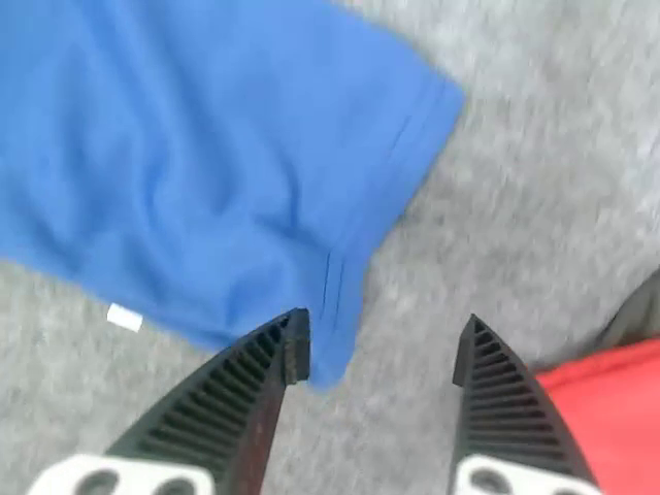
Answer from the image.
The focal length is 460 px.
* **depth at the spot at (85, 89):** 19 cm
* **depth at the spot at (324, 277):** 22 cm
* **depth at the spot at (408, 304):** 23 cm
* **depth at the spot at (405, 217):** 22 cm
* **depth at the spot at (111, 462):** 7 cm
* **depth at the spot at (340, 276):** 22 cm
